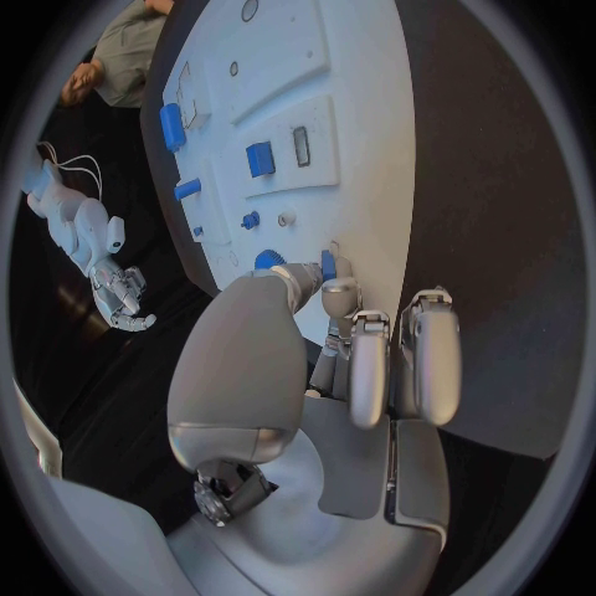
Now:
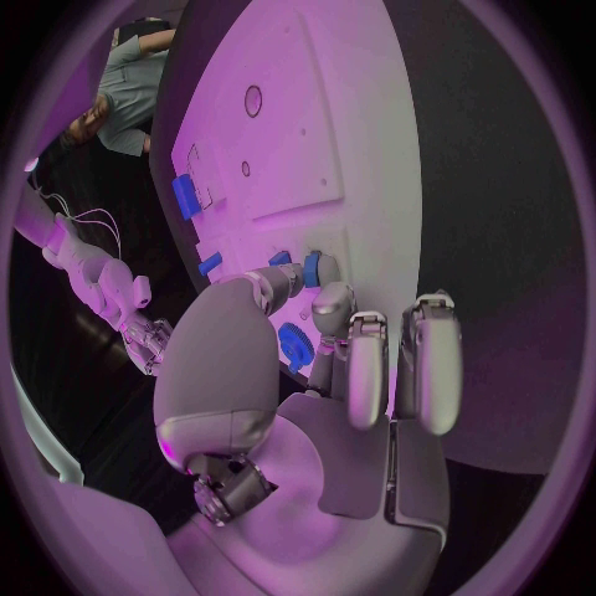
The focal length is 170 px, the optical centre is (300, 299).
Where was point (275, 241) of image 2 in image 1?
[255, 137]
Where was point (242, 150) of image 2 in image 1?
[233, 54]
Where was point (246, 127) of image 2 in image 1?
[239, 31]
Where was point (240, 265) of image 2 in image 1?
[218, 189]
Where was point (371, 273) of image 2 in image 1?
[362, 146]
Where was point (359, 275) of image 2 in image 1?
[347, 151]
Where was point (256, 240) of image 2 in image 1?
[236, 147]
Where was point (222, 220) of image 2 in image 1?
[205, 141]
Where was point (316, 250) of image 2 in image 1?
[298, 129]
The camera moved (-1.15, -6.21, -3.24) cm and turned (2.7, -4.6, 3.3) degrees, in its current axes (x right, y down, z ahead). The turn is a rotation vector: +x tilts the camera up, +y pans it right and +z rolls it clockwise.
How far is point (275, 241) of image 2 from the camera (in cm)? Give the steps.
Match in image 1: (255, 137)
Lens distortion: too large to triangulate
Depth ≈ 16.4 cm
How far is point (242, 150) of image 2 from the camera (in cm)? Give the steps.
Match in image 1: (233, 54)
Lens distortion: too large to triangulate
Depth ≈ 12.8 cm
